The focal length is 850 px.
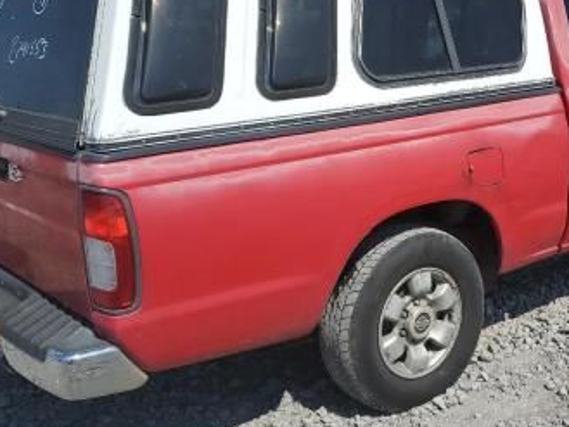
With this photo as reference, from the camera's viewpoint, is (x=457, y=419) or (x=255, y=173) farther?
(x=457, y=419)

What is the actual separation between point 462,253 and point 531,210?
0.48 m

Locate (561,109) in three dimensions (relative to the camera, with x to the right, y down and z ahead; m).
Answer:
(1.36, -0.51, 4.03)

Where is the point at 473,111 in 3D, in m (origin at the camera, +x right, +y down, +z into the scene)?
(0.85, -0.46, 3.75)

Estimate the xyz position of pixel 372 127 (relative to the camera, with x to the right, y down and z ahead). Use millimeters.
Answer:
(362, -355, 3447)

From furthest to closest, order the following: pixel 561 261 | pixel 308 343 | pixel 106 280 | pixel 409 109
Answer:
pixel 561 261 → pixel 308 343 → pixel 409 109 → pixel 106 280

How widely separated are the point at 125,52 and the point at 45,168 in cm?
53

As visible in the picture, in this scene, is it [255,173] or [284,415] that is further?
[284,415]

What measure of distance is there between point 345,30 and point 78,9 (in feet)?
3.39

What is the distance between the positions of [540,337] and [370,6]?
2044 millimetres

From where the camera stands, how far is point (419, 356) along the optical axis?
379cm

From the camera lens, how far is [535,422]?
362cm

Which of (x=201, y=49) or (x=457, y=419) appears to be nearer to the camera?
(x=201, y=49)

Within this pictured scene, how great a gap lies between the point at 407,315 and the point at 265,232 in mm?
910

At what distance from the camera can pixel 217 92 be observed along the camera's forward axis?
3148mm

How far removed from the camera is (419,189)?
3564mm

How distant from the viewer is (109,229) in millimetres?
2951

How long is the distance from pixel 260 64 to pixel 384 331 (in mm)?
1294

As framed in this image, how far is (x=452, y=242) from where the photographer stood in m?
3.73

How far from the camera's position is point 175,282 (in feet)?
10.0

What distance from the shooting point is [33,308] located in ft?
11.4

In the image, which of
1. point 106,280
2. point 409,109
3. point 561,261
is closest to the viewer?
point 106,280

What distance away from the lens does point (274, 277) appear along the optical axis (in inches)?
128
